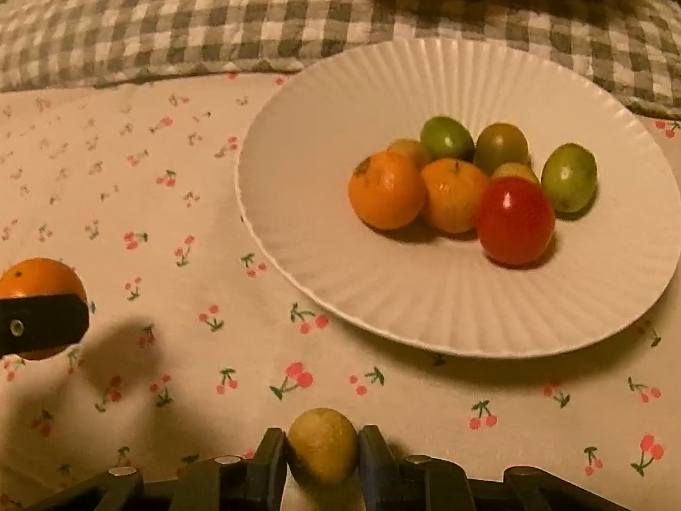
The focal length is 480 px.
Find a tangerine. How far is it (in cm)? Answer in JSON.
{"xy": [385, 186], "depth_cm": 19.8}
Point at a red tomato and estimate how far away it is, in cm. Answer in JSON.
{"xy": [518, 218], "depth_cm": 18.2}
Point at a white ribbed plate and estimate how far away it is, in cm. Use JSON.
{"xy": [435, 294], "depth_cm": 19.0}
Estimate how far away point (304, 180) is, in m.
0.224
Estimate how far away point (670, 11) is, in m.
0.276
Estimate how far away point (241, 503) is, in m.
0.093
